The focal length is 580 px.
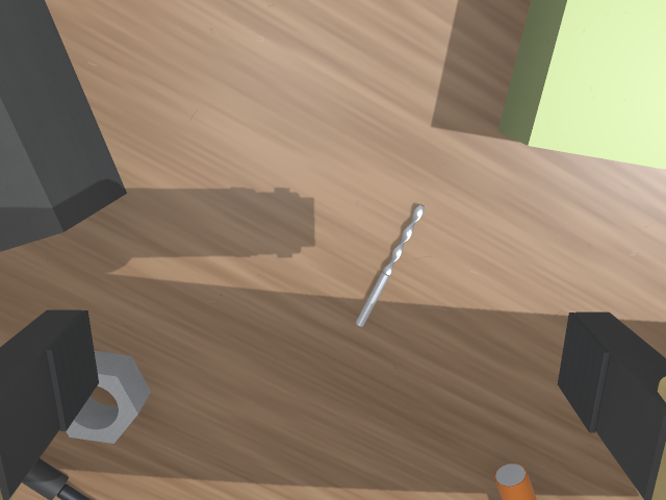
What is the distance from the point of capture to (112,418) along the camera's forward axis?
0.24m

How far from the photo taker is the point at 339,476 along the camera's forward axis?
0.864 feet

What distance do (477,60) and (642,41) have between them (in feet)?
0.18

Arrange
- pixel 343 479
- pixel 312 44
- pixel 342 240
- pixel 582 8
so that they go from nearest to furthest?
1. pixel 582 8
2. pixel 312 44
3. pixel 342 240
4. pixel 343 479

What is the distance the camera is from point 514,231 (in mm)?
226

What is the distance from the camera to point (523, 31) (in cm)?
20.2

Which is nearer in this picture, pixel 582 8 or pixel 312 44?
pixel 582 8

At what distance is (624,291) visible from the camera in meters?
0.23

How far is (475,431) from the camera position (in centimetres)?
25.5

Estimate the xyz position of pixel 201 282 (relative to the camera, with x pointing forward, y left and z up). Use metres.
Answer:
(0.235, 0.054, -0.013)

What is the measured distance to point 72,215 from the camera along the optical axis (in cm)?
18.0

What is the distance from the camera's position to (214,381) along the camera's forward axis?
0.817 feet

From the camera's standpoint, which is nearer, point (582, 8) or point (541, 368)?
point (582, 8)

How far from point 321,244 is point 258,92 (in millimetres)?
62

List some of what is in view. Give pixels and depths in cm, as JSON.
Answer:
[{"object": "block", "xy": [46, 133], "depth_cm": 17.9}, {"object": "nut", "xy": [126, 393], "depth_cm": 23.2}, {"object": "plug", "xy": [51, 482], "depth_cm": 25.5}]

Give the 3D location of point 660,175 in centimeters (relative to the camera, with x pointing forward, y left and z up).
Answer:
(21.8, -12.4, 2.8)

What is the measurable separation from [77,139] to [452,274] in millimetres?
148

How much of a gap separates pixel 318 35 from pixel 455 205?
0.265ft
